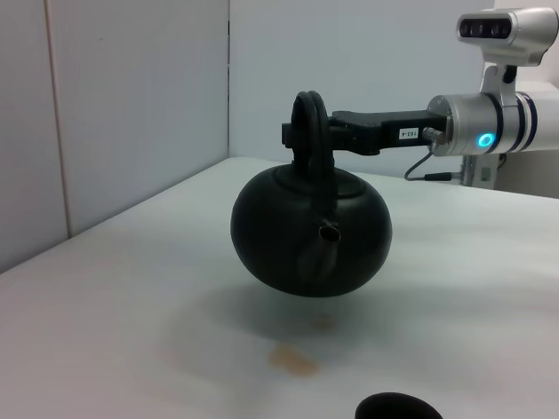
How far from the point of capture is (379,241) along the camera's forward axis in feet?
1.334

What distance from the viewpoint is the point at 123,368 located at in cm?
39.6

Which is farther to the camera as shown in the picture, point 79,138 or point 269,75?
point 269,75

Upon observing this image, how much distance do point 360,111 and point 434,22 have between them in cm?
16.7

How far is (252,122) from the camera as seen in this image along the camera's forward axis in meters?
0.939

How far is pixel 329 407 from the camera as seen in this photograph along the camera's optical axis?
1.195 feet

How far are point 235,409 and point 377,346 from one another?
0.131 metres

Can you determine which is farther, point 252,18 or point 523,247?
point 252,18

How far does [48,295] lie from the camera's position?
49.2 cm

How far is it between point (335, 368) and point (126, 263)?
25.9 centimetres

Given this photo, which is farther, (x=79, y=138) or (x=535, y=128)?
(x=79, y=138)

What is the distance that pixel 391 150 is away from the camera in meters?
0.879

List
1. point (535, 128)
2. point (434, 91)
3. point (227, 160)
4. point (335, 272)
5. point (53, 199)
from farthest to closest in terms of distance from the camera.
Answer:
1. point (227, 160)
2. point (434, 91)
3. point (53, 199)
4. point (535, 128)
5. point (335, 272)

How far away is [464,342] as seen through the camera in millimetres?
443

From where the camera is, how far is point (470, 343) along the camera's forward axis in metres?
0.440

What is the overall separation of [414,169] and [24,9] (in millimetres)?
598

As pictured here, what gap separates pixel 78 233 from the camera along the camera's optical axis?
0.626 meters

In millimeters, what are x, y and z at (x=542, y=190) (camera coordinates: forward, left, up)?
(1918, -918, 67)

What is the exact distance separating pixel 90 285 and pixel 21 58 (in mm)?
224

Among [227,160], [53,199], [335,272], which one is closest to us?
[335,272]

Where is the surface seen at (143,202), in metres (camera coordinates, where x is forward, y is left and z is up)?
(0.729, 0.183, 0.009)

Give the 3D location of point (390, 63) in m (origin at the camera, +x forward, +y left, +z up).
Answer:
(0.831, -0.169, 0.223)

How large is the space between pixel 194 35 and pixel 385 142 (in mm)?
450
